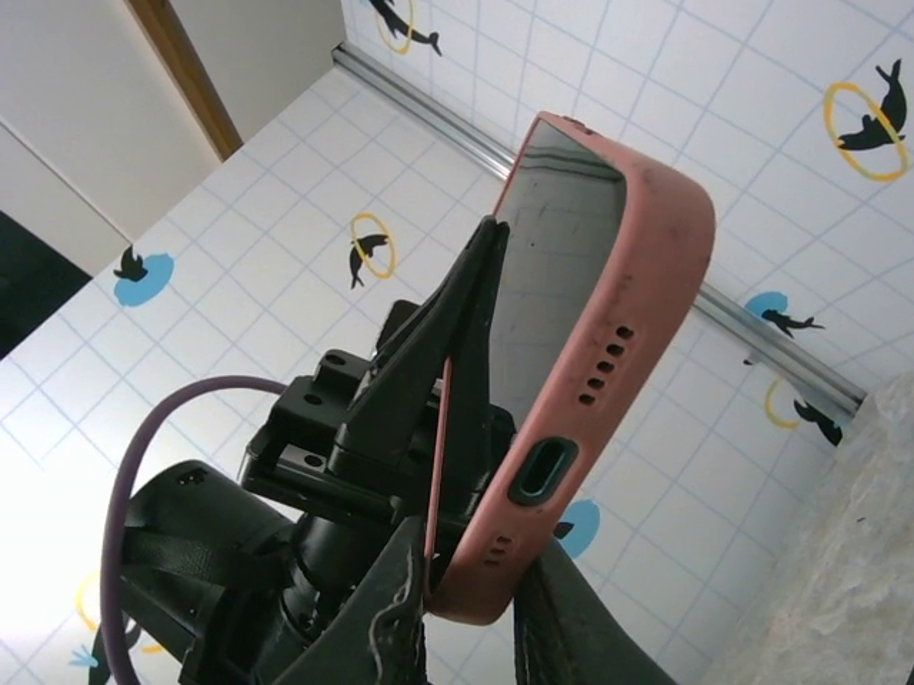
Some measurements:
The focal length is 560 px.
> Which way is the pink phone case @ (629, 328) from the gripper, left or right? Reply in plain English.
Compared with the jaws, the pink phone case is off to the right.
> Let me know the depth of the pink phone case. Reply in plain English.
The picture puts the pink phone case at a depth of 6.1 cm.
> Robot, how far up or down in your own frame do you need to shift to line up with the charging port? Reply in plain English.
For the arm to point straight at the charging port, its up/down shift in the gripper's own frame is 2.8 cm up.
> Where does the charging port sit laterally compared with the fingertips? Reply in plain English.
With respect to the gripper tips, the lateral displacement of the charging port is 0.8 cm to the right.
